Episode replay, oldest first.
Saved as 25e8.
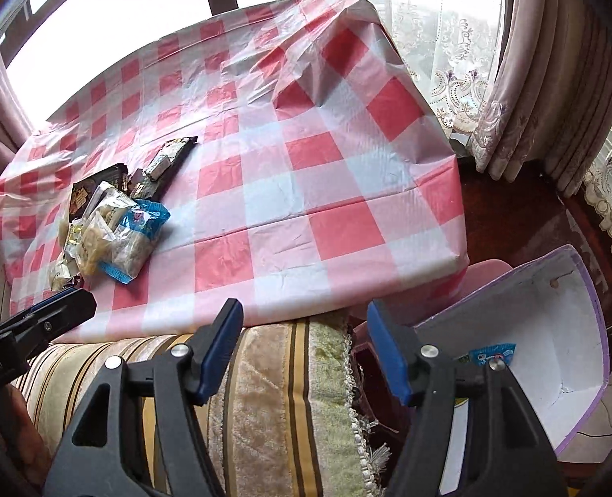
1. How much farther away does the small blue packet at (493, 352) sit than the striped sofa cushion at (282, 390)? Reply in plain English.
In this image, the small blue packet at (493, 352) is behind the striped sofa cushion at (282, 390) by roughly 10.9 cm.
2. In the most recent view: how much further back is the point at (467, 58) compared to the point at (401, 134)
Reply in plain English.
The distance from the camera to the point at (467, 58) exceeds that to the point at (401, 134) by 32.2 cm.
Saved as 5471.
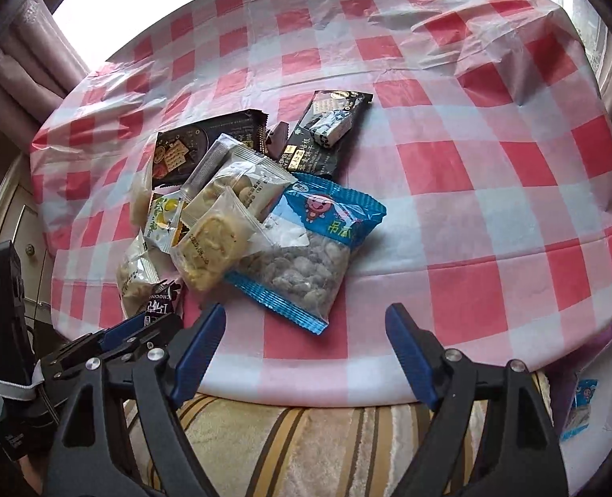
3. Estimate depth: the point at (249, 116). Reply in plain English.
The picture puts the point at (249, 116) at a depth of 19.1 cm.
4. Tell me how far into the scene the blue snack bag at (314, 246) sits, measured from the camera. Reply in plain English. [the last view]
The camera sees the blue snack bag at (314, 246) at a depth of 15.2 cm.
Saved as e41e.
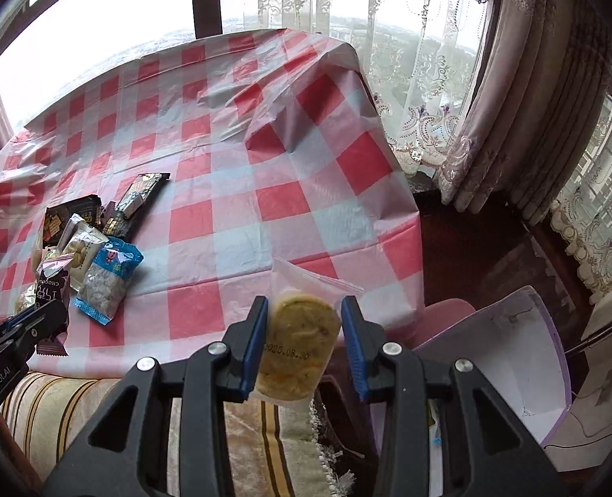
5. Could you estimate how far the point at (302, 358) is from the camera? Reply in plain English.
The distance between the camera and the point at (302, 358) comes out to 11.4 cm.
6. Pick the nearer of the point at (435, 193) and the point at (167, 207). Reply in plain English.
Of the point at (435, 193) and the point at (167, 207), the lower depth value goes to the point at (167, 207).
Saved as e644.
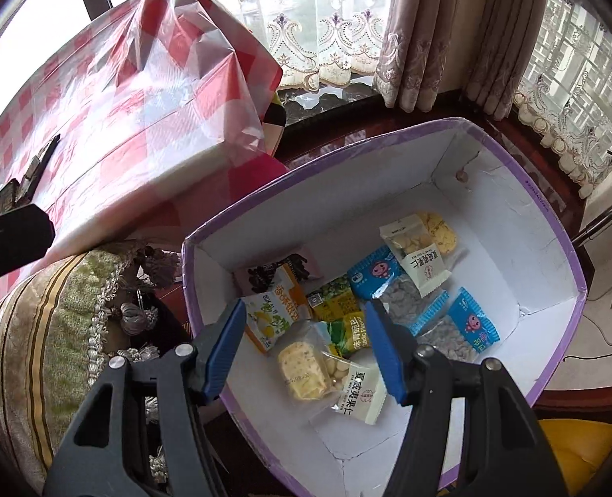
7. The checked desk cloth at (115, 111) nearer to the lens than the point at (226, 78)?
no
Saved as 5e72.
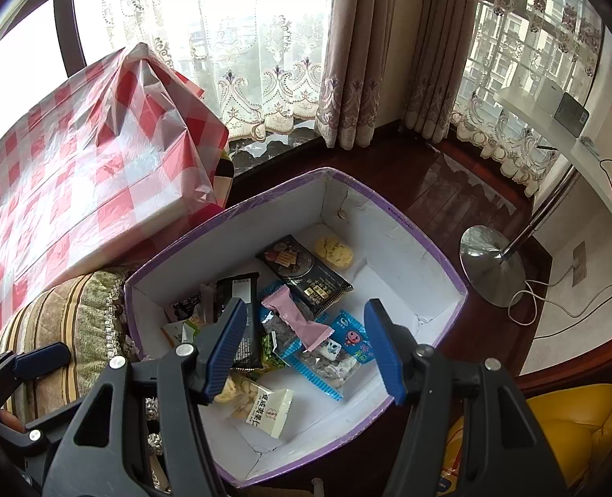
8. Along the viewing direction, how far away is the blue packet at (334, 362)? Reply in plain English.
The blue packet at (334, 362) sits 27.1 cm from the camera.
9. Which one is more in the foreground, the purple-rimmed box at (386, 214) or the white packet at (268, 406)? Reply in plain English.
Measured from the camera, the closer of the purple-rimmed box at (386, 214) and the white packet at (268, 406) is the white packet.
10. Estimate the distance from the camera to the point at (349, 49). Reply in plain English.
Looking through the camera, the point at (349, 49) is about 70.9 cm away.
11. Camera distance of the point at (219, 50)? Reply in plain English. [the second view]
The point at (219, 50) has a depth from the camera of 30.9 cm.
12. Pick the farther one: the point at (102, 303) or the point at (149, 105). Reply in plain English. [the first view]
As for the point at (102, 303) and the point at (149, 105), the farther away is the point at (149, 105).
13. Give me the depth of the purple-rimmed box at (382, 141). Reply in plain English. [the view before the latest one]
As far as I can tell, the purple-rimmed box at (382, 141) is 18.7 cm from the camera.
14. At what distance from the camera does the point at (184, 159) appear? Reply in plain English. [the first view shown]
Along the camera's viewing axis, the point at (184, 159) is 29.5 cm out.
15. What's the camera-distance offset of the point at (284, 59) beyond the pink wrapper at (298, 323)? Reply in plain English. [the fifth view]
The depth of the point at (284, 59) minus the depth of the pink wrapper at (298, 323) comes out to 53.5 cm.
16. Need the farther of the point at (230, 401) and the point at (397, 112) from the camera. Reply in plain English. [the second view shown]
As for the point at (230, 401) and the point at (397, 112), the farther away is the point at (397, 112).
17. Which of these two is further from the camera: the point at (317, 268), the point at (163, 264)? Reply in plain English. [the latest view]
Comparing the point at (163, 264) and the point at (317, 268), the more distant object is the point at (317, 268).
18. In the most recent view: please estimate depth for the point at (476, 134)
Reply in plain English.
The z-distance from the camera to the point at (476, 134) is 113.5 cm.
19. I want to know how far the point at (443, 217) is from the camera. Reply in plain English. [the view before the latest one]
The distance from the camera to the point at (443, 217) is 27.6 cm.
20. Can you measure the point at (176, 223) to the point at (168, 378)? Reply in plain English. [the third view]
Between the point at (176, 223) and the point at (168, 378), the distance is 24.0 cm.
